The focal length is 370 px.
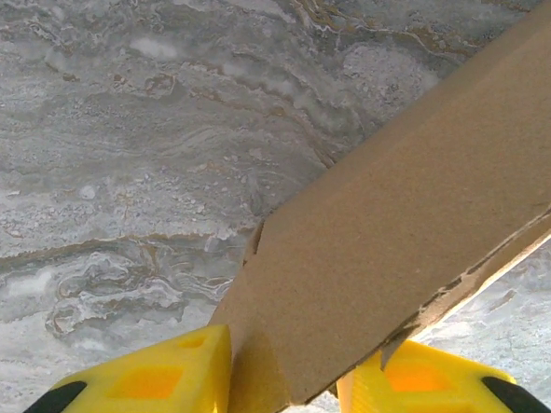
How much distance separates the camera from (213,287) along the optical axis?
0.900ft

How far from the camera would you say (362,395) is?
0.064 metres

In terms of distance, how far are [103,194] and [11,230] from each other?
2.88 inches

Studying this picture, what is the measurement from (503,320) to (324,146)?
0.642 ft

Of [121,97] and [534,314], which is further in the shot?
[534,314]

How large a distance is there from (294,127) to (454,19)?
0.464ft

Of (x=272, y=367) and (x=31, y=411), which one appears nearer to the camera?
(x=31, y=411)

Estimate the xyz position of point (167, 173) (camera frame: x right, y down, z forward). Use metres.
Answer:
(-0.079, -0.024, 0.266)

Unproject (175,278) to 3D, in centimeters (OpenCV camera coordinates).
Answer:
(-7.5, 5.4, 27.3)

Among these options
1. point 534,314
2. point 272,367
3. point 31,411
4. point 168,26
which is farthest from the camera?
point 534,314

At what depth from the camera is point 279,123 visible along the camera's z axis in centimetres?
26.6

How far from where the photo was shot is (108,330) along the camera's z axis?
0.274 metres

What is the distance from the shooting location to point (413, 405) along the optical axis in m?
0.058

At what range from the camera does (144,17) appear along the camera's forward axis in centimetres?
25.7

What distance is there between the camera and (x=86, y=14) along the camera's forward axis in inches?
10.05

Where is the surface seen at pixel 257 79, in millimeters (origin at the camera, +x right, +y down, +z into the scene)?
(-13, -91, 263)

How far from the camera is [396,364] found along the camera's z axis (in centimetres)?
7.1

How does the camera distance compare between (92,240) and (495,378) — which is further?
(92,240)

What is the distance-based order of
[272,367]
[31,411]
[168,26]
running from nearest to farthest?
[31,411]
[272,367]
[168,26]

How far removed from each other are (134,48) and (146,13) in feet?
0.086

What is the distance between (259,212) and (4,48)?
0.704ft

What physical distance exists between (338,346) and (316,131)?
0.210 m

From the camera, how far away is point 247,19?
0.259 meters
